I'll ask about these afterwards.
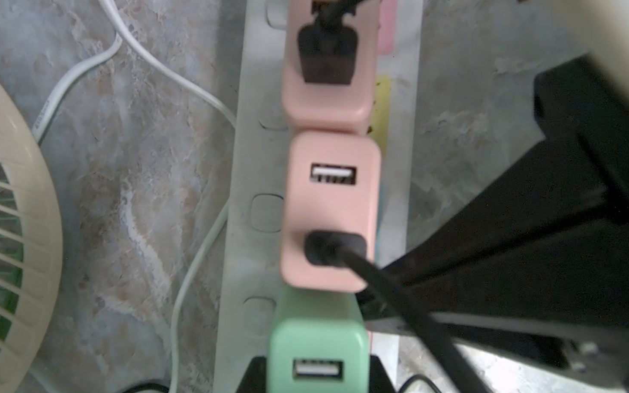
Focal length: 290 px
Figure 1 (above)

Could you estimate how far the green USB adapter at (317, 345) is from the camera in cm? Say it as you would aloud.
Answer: six centimetres
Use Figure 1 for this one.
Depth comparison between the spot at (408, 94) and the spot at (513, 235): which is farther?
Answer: the spot at (408, 94)
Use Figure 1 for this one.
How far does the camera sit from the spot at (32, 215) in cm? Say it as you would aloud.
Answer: twelve centimetres
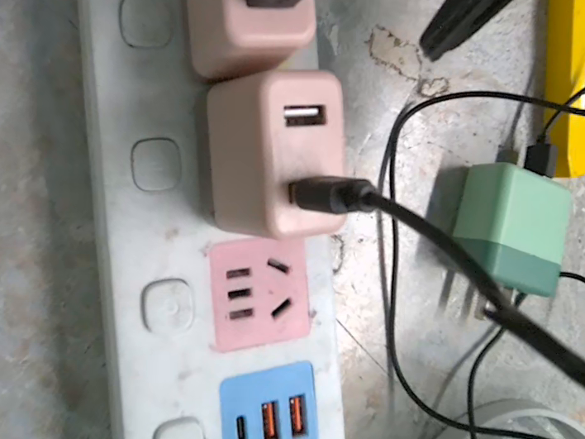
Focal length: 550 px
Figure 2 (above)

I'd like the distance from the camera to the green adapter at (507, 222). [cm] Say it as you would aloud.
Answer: twenty-three centimetres
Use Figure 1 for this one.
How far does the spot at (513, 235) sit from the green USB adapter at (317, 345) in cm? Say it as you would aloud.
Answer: five centimetres
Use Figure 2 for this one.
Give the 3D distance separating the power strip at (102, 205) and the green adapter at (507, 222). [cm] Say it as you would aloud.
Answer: sixteen centimetres
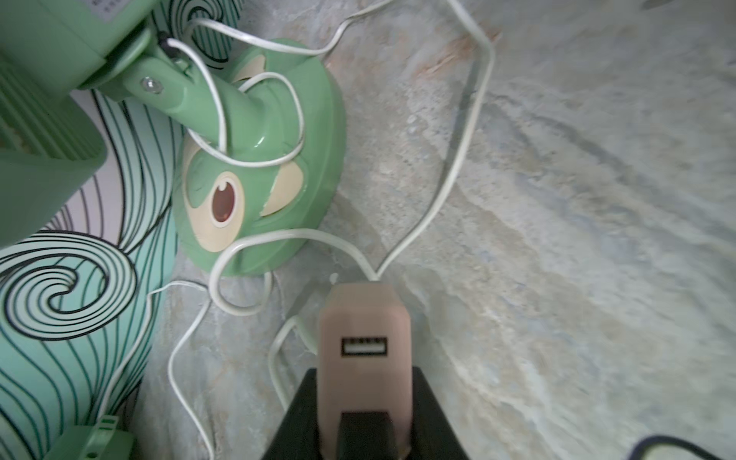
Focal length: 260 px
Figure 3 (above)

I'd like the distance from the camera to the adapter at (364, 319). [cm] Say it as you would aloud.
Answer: seven centimetres
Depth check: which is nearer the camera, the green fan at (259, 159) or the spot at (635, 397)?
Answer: the spot at (635, 397)
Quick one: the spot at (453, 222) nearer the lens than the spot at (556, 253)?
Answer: no
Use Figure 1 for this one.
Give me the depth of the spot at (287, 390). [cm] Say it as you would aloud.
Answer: six centimetres
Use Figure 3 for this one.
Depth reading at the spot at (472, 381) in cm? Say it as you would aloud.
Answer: fourteen centimetres
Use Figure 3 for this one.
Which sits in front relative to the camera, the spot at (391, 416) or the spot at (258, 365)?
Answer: the spot at (391, 416)
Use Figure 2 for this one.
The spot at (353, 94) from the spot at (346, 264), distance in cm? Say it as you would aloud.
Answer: seven centimetres
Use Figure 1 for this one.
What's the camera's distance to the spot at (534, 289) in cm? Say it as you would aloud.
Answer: six centimetres
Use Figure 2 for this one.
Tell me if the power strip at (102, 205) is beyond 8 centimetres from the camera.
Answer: yes
